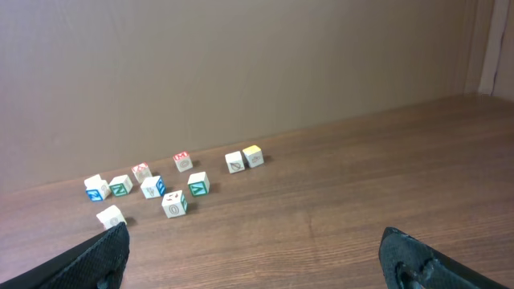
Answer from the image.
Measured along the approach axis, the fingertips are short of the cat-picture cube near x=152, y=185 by 33.3 centimetres.
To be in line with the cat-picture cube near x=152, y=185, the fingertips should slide 19.1 centimetres left.
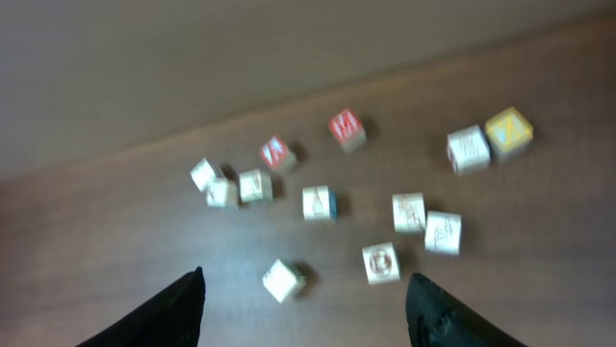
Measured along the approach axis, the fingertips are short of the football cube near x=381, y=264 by 16.7 centimetres.
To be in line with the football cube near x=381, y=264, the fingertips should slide 7.3 centimetres right.
